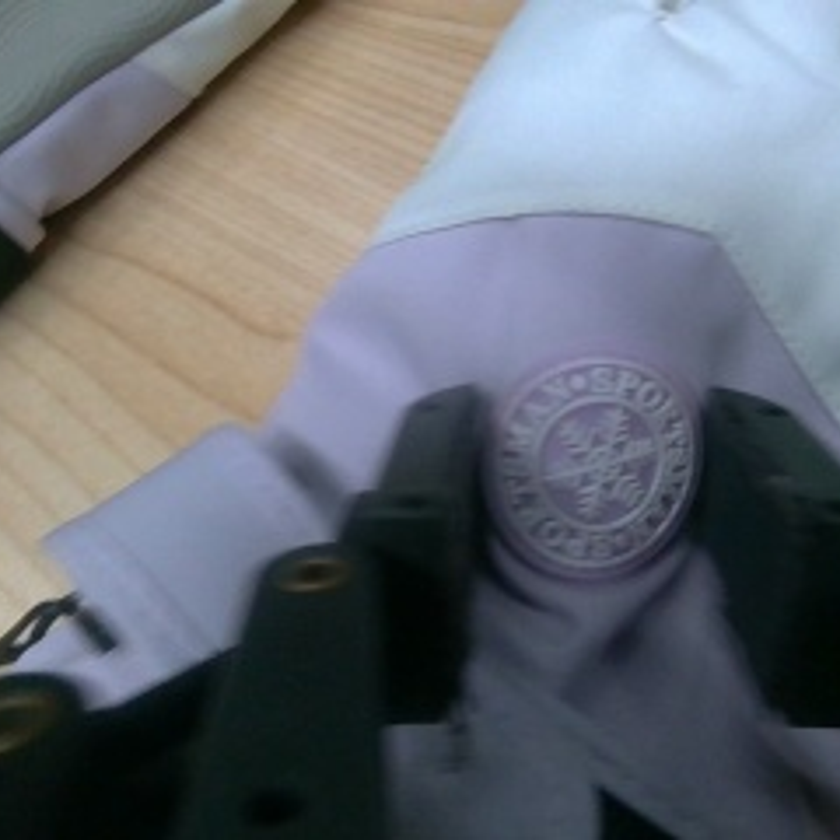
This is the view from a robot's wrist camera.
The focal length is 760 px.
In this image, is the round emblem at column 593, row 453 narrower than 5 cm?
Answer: yep
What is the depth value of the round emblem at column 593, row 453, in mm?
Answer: 93 mm
